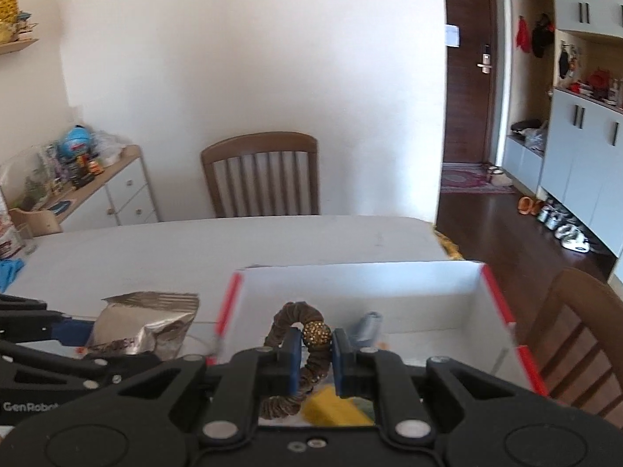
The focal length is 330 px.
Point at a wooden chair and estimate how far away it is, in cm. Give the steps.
Location: (261, 175)
Endpoints: (204, 176), (318, 172)
Size in the image = sqrt((318 - 204)^2 + (176 - 172)^2) = 114 px
True size ≈ 44.5 cm
Distance from the camera = focal length * true size / size in the image = 330 * 44.5 / 114 = 128.8 cm
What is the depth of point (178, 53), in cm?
101.0
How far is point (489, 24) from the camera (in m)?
2.05
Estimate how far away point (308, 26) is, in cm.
97.6
